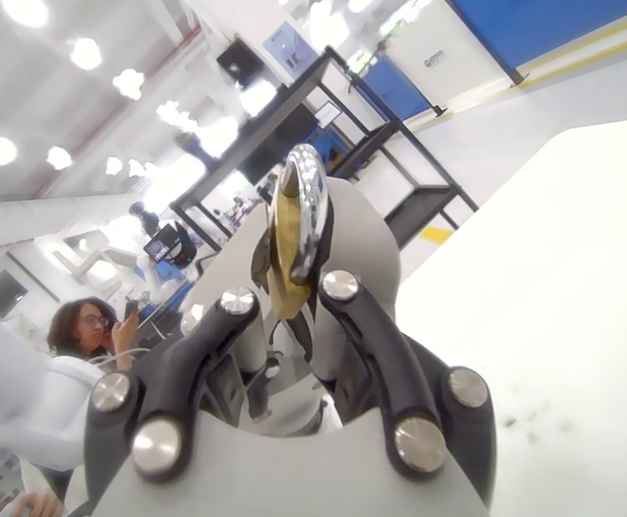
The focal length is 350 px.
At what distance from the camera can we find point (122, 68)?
3.90 metres

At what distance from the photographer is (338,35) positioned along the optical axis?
15.817 feet

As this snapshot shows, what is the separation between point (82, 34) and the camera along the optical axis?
3.10m

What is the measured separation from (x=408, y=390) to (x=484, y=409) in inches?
0.64

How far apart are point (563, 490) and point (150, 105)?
5503 millimetres

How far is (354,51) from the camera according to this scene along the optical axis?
4860mm

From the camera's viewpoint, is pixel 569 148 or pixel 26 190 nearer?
pixel 569 148

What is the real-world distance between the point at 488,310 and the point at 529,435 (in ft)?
0.53

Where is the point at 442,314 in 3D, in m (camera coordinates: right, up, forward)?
(0.178, -0.075, 0.493)

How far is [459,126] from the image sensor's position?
328.0 centimetres

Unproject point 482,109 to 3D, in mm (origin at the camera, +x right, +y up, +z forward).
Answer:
(1570, 1367, 3038)

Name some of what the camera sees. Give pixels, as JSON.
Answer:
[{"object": "brass padlock", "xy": [286, 247]}]

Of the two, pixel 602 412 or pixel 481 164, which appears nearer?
pixel 602 412

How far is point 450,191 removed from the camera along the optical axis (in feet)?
3.77

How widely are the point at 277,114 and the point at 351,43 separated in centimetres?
461.3

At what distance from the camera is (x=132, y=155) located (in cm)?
503.1

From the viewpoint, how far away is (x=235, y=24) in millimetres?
2515

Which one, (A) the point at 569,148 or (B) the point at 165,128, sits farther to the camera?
(B) the point at 165,128
